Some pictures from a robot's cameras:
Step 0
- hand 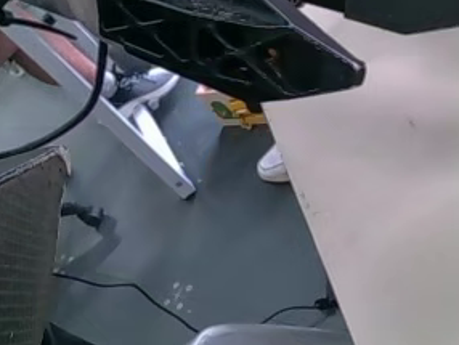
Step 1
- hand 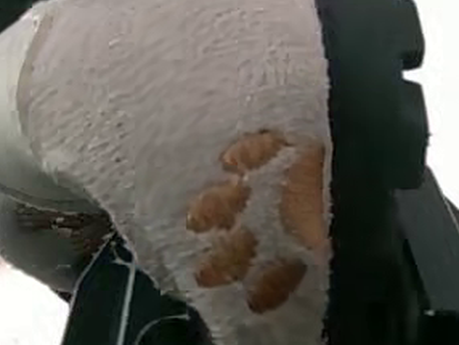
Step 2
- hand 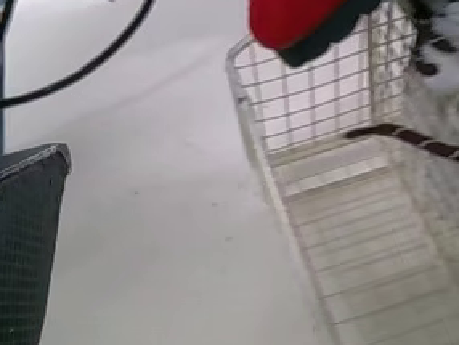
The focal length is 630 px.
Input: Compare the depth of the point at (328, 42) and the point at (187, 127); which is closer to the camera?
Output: point at (328, 42)
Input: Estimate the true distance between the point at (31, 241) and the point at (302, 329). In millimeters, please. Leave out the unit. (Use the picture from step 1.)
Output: 52
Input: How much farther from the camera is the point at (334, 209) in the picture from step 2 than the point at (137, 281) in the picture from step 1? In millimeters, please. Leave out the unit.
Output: 294
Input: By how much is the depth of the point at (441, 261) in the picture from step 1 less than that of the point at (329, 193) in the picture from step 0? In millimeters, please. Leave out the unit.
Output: 186
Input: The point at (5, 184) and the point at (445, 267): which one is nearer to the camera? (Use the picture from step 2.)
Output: point at (5, 184)
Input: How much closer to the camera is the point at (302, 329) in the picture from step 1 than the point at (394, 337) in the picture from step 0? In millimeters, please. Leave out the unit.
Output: 136
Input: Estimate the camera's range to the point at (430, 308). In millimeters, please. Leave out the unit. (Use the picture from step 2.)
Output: 315
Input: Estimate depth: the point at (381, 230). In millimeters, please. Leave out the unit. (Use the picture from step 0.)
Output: 228
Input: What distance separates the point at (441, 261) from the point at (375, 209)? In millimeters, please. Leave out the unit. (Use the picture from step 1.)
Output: 9
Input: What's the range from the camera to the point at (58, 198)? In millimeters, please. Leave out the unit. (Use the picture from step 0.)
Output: 107
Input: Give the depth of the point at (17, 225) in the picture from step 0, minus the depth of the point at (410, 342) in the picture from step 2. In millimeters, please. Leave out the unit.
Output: -223
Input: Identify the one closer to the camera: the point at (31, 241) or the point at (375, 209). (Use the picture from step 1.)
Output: point at (375, 209)
